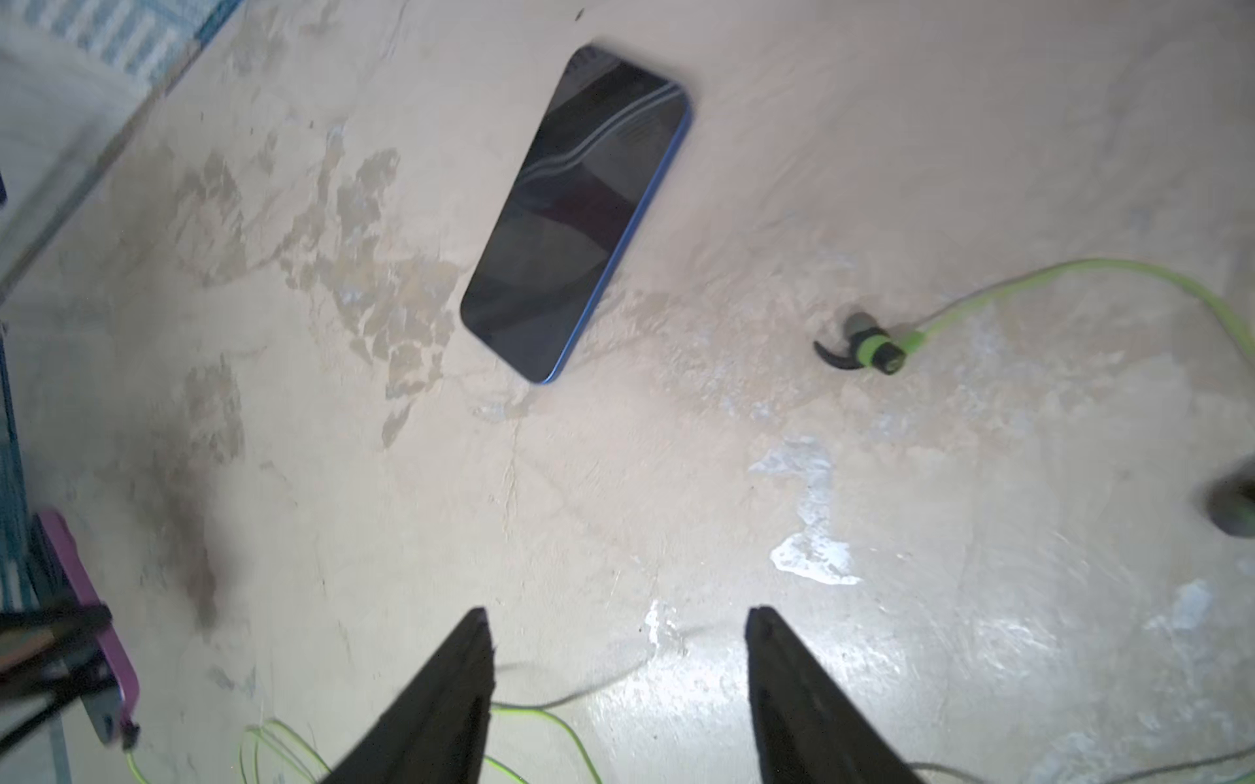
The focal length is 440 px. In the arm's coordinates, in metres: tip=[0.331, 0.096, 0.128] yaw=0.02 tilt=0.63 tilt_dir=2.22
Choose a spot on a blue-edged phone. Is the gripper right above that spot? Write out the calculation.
Blue-edged phone: pixel (578, 211)
Going straight down, the gripper lands at: (722, 514)
Error right in the picture ~ -0.070 m
Error up in the picture ~ 0.138 m
Picture right, in the arm's axes = (cos(yaw), sin(yaw)) = (cos(0.02), sin(0.02)) = (1.000, 0.020)
Picture up, in the arm's axes = (-sin(yaw), cos(yaw)) = (-0.020, 1.000)
Move = error right * picture right + error up * picture up = -0.070 * (1.000, 0.020) + 0.138 * (-0.020, 1.000) = (-0.073, 0.137) m
Goal = tip + move = (0.331, 0.096) + (-0.073, 0.137) = (0.258, 0.233) m
Distance to move = sqrt((-0.073)**2 + 0.137**2) = 0.155 m
Lined up (within 0.02 m)? 0.155 >= 0.02, so no
